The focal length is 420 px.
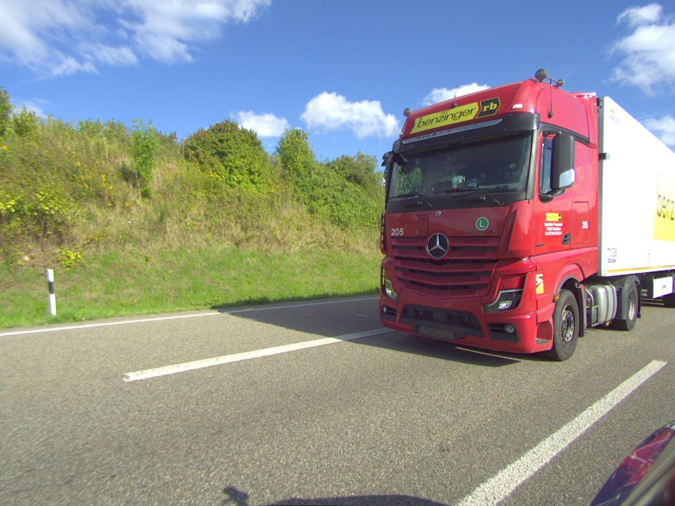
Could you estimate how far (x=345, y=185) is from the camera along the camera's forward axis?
88.9 ft

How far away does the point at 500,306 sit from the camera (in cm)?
545

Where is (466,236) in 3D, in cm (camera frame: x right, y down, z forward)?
(174, -21, 582)

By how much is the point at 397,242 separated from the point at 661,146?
733cm

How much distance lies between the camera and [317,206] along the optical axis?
2376 centimetres

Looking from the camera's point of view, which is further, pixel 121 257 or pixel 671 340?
pixel 121 257

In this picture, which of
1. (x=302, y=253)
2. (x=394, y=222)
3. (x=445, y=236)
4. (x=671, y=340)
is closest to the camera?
(x=445, y=236)

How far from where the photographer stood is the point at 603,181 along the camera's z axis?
7260 mm

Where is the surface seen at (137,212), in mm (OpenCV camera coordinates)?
(-7565, -1462, 15265)

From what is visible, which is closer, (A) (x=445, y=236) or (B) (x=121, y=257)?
(A) (x=445, y=236)

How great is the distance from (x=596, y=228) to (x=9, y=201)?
14247mm

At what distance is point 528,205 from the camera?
5.38 meters

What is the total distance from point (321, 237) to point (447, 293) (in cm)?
1536

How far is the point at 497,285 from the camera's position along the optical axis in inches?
218

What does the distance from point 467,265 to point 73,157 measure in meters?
15.2

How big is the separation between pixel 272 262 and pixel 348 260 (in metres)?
4.76

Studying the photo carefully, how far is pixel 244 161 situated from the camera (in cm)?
2237

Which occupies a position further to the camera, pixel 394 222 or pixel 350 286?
pixel 350 286

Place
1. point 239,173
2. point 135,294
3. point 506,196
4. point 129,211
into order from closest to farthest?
point 506,196, point 135,294, point 129,211, point 239,173

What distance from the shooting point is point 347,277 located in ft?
62.1

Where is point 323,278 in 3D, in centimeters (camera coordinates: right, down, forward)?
(-60, 107, 1789)

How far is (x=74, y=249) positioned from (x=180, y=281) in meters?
3.51

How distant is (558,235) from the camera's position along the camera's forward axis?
581 centimetres
